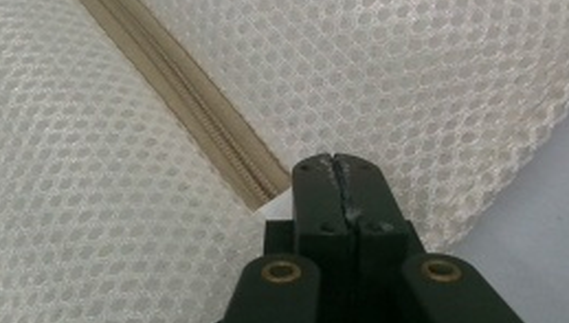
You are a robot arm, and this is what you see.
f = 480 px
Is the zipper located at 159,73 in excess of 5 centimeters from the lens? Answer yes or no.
yes
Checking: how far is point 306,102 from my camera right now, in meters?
Estimated at 0.102 meters.
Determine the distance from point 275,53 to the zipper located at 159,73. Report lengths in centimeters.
Estimated: 3.5 centimeters.
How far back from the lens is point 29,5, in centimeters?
Maybe 13.8 centimeters.
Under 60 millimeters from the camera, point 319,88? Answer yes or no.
no
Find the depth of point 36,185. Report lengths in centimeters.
Approximately 10.2 centimeters.
